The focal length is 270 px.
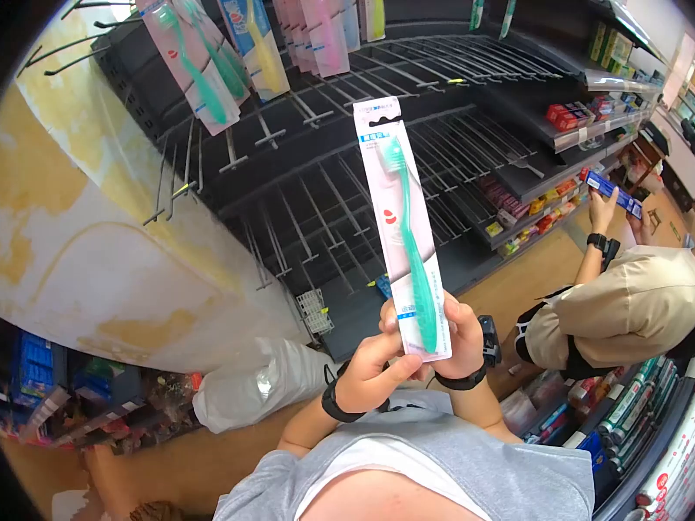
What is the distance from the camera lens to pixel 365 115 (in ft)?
0.67

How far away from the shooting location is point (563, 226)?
1477mm

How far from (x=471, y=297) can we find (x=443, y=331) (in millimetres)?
1337

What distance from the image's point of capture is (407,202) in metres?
0.20

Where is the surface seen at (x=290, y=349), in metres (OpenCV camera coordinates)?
(-0.220, 0.335, 0.963)

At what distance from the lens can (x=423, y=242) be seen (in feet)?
0.66

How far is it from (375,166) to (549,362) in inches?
28.70

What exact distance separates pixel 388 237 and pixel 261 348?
2.279 ft

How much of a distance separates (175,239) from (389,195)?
42.6 cm

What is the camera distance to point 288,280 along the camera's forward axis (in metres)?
1.25

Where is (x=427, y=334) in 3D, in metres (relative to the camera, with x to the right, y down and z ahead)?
(0.063, 0.058, 0.198)

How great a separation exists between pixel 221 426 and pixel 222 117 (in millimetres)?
953

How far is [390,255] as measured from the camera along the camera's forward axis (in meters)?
0.21

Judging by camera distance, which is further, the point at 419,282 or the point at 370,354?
the point at 370,354

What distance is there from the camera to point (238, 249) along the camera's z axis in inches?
29.06

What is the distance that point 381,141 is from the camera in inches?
7.93

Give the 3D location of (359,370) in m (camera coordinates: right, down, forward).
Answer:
(0.010, 0.097, 0.223)

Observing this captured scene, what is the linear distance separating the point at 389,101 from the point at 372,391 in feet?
0.84

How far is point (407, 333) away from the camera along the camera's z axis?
0.686 feet
